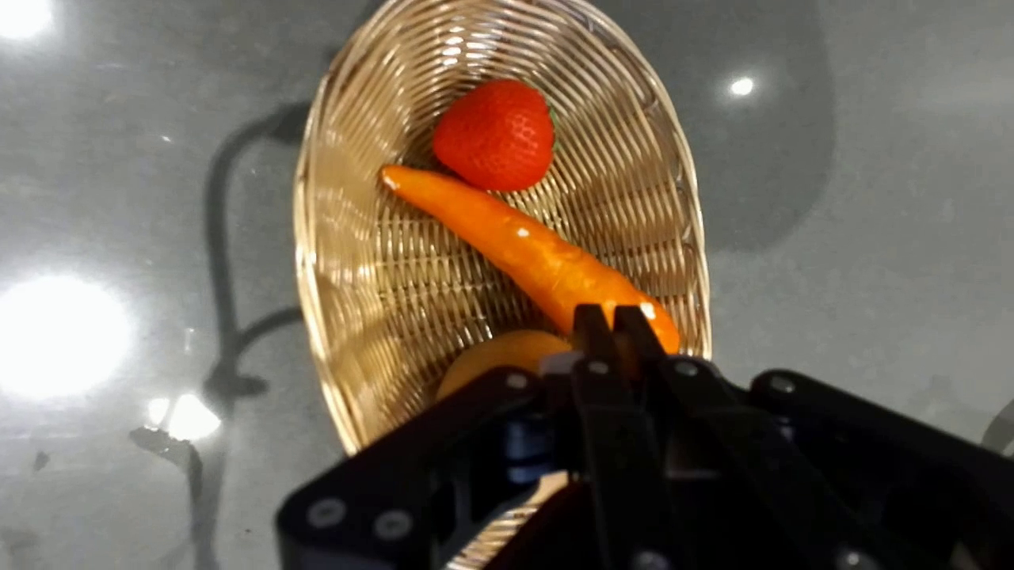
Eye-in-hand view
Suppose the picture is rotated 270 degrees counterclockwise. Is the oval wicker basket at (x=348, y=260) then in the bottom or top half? Top.
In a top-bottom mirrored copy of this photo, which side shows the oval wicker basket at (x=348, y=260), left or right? Left.
